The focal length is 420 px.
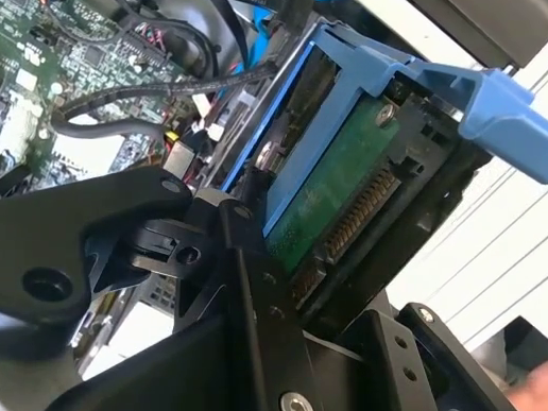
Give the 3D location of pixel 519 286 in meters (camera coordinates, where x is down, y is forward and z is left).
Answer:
(0.081, 0.417, -0.245)

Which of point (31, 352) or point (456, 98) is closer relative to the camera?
point (31, 352)

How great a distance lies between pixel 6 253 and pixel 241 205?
6.4 cm

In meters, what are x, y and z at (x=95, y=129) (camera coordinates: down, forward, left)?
(-0.028, 0.156, 0.066)

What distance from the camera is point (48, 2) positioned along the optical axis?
0.936 feet

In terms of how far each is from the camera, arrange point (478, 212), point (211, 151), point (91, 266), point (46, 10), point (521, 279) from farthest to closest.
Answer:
point (521, 279)
point (478, 212)
point (46, 10)
point (211, 151)
point (91, 266)

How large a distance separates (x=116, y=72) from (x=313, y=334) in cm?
27.1

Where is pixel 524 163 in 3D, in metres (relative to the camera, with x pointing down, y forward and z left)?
(-0.008, 0.081, -0.048)

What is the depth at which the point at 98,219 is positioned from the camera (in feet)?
0.280

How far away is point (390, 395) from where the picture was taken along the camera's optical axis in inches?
3.12

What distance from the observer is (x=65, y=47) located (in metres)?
0.305

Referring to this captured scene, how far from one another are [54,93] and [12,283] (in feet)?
0.994

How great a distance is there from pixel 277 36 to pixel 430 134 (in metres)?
0.142

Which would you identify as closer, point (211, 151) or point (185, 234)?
point (185, 234)

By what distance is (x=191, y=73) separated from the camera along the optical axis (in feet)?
1.042

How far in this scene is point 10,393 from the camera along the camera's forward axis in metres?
0.060

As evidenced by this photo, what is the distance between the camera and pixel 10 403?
5.9 centimetres

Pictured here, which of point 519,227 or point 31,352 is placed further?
point 519,227

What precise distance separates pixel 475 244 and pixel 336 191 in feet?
1.093

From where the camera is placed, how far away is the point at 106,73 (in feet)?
1.026

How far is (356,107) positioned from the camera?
0.393ft

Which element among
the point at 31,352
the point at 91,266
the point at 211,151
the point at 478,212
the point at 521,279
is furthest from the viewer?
the point at 521,279

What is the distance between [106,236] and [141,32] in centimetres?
24.9
